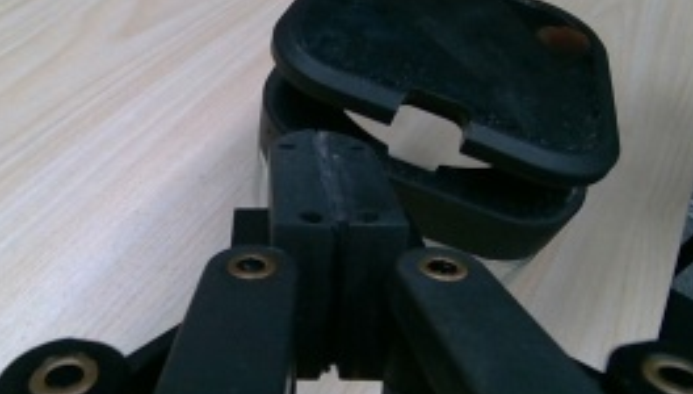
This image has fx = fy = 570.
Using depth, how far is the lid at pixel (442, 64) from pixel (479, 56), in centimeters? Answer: 1.2
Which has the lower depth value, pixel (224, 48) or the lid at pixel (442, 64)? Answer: lid at pixel (442, 64)
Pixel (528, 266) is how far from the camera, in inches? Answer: 8.6
